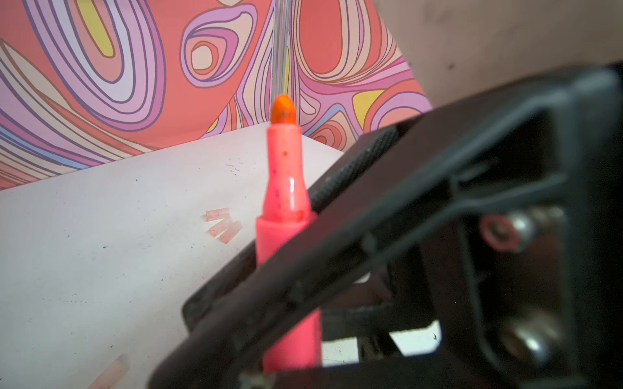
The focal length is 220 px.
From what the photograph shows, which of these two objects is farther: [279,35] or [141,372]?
[279,35]

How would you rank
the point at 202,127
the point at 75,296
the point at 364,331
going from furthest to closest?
the point at 202,127, the point at 75,296, the point at 364,331

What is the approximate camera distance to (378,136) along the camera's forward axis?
66mm

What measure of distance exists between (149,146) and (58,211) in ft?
0.786

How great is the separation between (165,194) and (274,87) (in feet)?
1.790

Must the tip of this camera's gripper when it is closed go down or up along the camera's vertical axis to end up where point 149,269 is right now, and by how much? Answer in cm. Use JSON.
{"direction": "down", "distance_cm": 4.3}

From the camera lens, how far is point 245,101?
714mm

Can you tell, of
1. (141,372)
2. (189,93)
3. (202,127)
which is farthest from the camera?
(202,127)

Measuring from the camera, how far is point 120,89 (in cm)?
45.0

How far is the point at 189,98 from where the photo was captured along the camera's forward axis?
22.27 inches

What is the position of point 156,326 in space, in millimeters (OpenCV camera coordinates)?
(-167, 135, 231)

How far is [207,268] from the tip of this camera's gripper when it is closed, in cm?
24.9

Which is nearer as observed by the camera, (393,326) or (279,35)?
(393,326)

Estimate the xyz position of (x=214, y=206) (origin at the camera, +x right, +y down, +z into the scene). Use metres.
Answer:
(-0.178, 0.026, 0.392)

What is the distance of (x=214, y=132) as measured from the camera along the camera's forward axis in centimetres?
66.0

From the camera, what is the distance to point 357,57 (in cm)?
61.2

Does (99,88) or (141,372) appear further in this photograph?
(99,88)

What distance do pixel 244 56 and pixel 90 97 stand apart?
385mm

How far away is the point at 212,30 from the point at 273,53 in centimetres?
22.5

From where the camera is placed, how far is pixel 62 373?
193mm

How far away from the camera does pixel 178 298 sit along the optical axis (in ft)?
0.846

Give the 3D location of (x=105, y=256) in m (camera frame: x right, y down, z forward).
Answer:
(-0.271, 0.081, 0.284)

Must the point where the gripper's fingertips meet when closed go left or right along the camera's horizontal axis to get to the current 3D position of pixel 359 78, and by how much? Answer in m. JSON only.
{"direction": "right", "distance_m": 0.131}

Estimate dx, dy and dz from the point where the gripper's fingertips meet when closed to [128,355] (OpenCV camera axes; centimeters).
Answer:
(-17.8, 9.7, 11.5)

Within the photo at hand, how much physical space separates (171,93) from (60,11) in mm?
193

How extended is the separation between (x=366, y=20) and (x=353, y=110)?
212 mm

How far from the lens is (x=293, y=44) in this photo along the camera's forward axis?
0.709m
